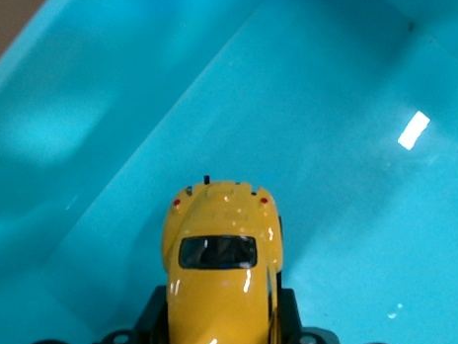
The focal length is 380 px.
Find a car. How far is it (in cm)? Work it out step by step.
Pixel: (222, 235)
Endpoints: (167, 291), (278, 291)
Span in the image = 278 - 167 = 111 px
Physical span ≈ 3.9 cm
Depth = focal length · physical span / span in the image = 380 · 3.9 / 111 = 13.4 cm
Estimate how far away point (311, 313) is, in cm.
18.6
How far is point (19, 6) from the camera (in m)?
0.190
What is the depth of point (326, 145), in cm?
18.4
